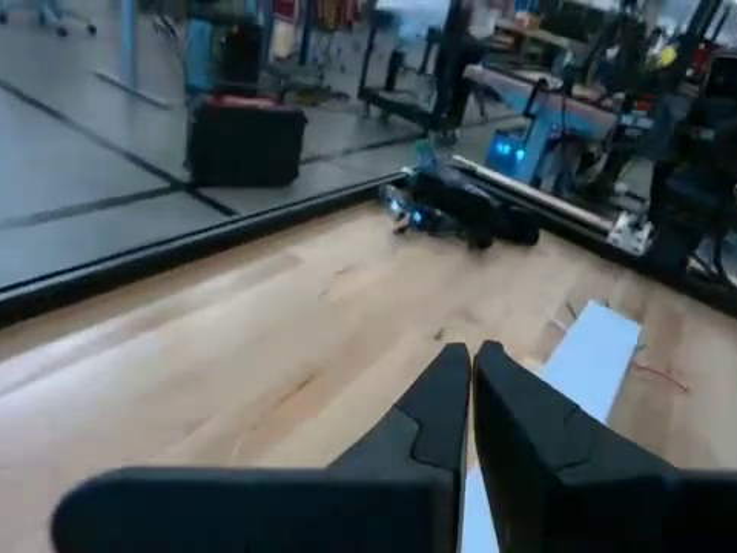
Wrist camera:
1. The spot at pixel 315,128 is how far from the camera? I need it in m. Answer in JSON.
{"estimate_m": 2.68}
2. What's the camera's distance to the spot at pixel 246,183? I need it in m. Answer in JSON.
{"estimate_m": 2.10}
3. depth from camera for the spot at pixel 575,218
I need it in m. Answer in JSON.
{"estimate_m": 0.70}
4. How far away from the viewer does the spot at pixel 65,151 sit? I need it in m. Answer in JSON.
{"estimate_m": 2.05}
5. Depth to the spot at pixel 51,171, please. I need it in m. Answer in JSON.
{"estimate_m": 1.89}
6. The spot at pixel 555,449 and the spot at pixel 283,142: how much farther off is the second one? I need it in m. Answer in JSON.
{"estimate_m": 2.00}
